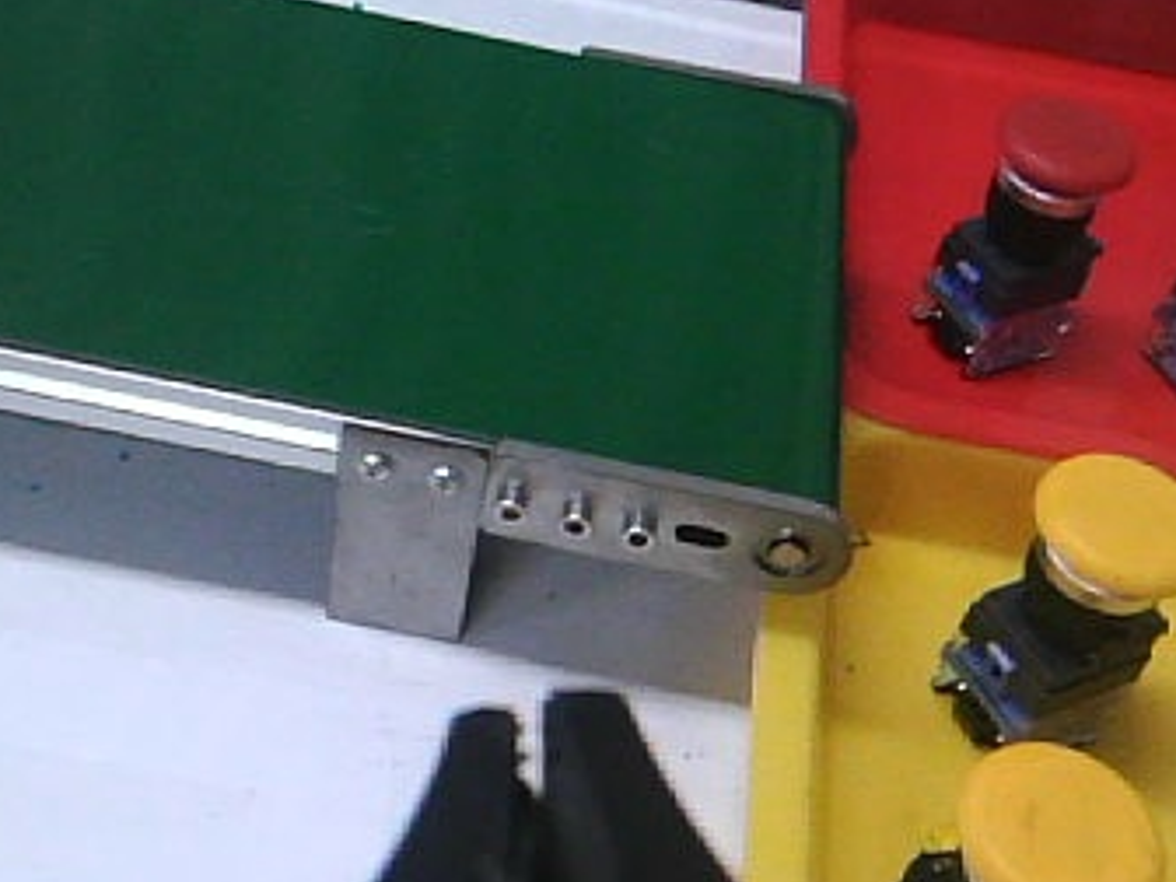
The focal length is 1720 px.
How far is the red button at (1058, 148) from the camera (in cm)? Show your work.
Actual size ≈ 3.6 cm
Endpoints: (1002, 148), (1135, 148)
Size in the image = 1135 − 1002 = 133 px
Distance = focal length × actual size / size in the image = 1720 × 3.6 / 133 = 46.6 cm
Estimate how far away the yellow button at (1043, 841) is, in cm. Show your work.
Actual size ≈ 3.6 cm
Endpoints: (960, 841), (1160, 841)
Size in the image = 1160 − 960 = 200 px
Distance = focal length × actual size / size in the image = 1720 × 3.6 / 200 = 31.0 cm
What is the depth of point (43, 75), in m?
0.44
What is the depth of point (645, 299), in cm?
41.0
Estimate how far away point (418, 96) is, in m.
0.45
